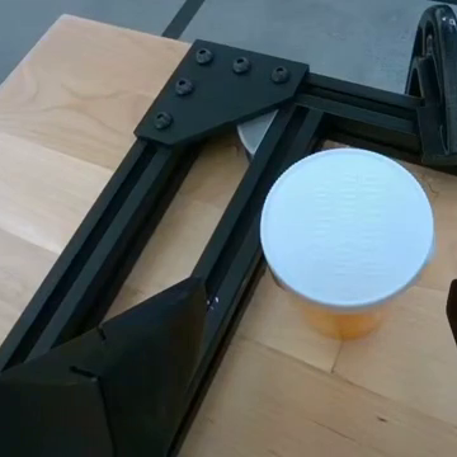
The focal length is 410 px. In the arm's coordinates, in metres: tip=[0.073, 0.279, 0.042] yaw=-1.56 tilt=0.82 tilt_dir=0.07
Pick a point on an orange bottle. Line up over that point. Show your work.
Orange bottle: at (347, 244)
Spot straight below the gripper: (326, 303)
Gap right in the picture ≈ 0.005 m
Gap up in the picture ≈ 0.013 m
Picture right, in the arm's axes = (cos(yaw), sin(yaw)) = (cos(-1.56), sin(-1.56)) = (0.011, -1.000)
Picture up, in the arm's axes = (-sin(yaw), cos(yaw)) = (1.000, 0.011)
Move = gap right × picture right + gap up × picture up = 0.005 × (0.011, -1.000) + 0.013 × (1.000, 0.011) = (0.013, -0.005) m
Target = tip + move = (0.073, 0.279) + (0.013, -0.005) = (0.086, 0.274) m
Distance to move = √(0.013² + (-0.005)²) = 0.014 m
Lined up already (within 0.02 m)? 0.014 < 0.02, so yes
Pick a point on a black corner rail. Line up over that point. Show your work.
Black corner rail: at (245, 203)
Spot straight below the gripper: (326, 303)
Gap right in the picture ≈ -0.030 m
Gap up in the picture ≈ 0.054 m
Picture right, in the arm's axes = (cos(yaw), sin(yaw)) = (cos(-1.56), sin(-1.56)) = (0.011, -1.000)
Picture up, in the arm's axes = (-sin(yaw), cos(yaw)) = (1.000, 0.011)
Move = gap right × picture right + gap up × picture up = -0.030 × (0.011, -1.000) + 0.054 × (1.000, 0.011) = (0.054, 0.031) m
Target = tip + move = (0.073, 0.279) + (0.054, 0.031) = (0.127, 0.310) m
Distance to move = √(0.054² + 0.031²) = 0.062 m
Lined up already (within 0.02 m)? 0.062 ≥ 0.02, so no
